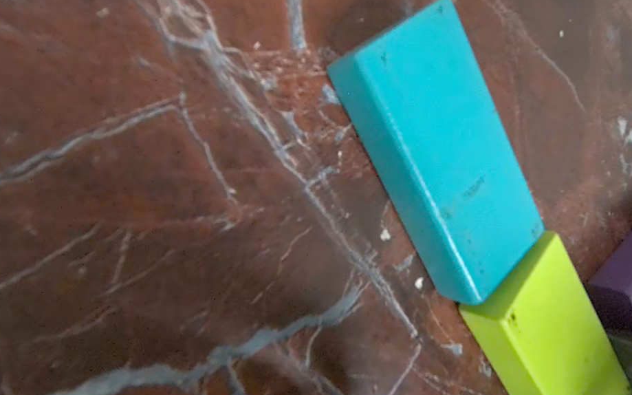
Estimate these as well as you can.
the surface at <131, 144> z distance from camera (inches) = 3.4
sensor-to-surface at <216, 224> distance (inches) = 3.6
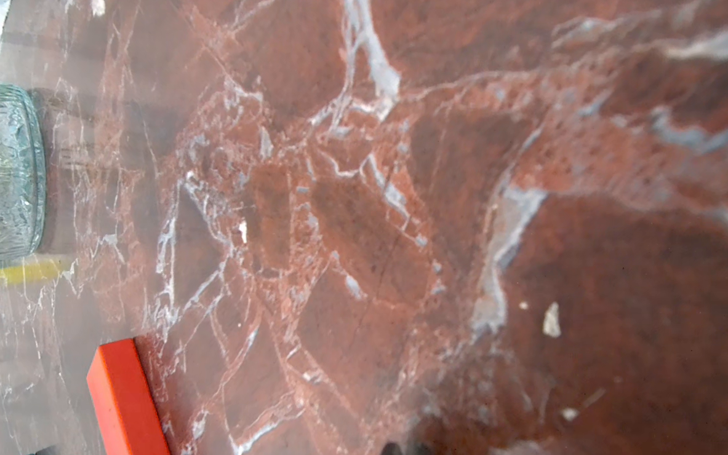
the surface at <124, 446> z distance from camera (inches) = 7.5
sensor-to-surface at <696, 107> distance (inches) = 2.3
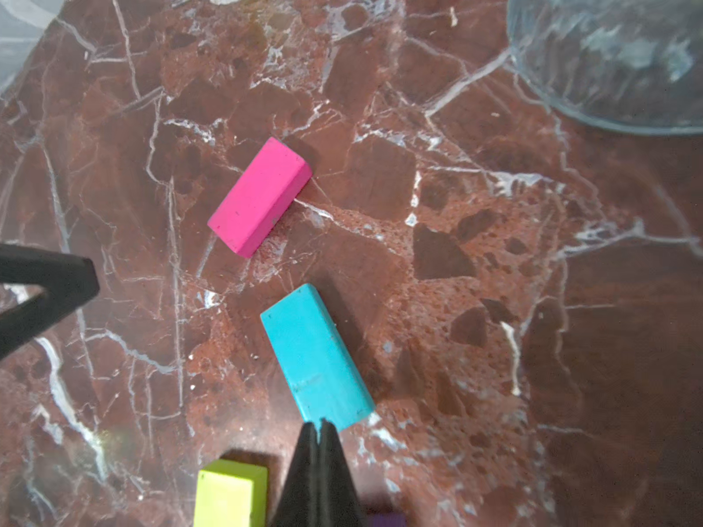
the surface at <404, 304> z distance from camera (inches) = 5.7
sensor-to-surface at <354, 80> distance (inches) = 7.1
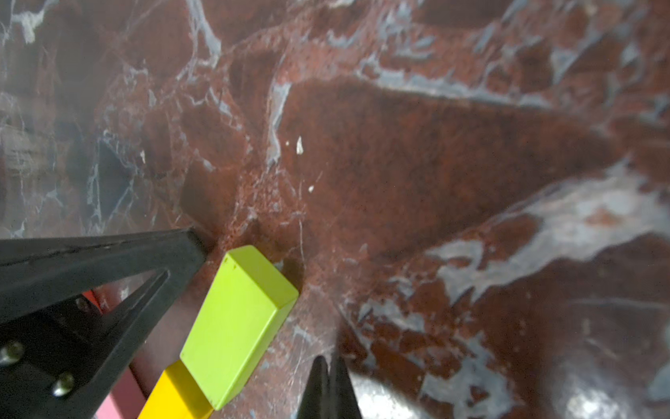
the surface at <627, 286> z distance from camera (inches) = 2.6
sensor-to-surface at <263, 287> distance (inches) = 3.9
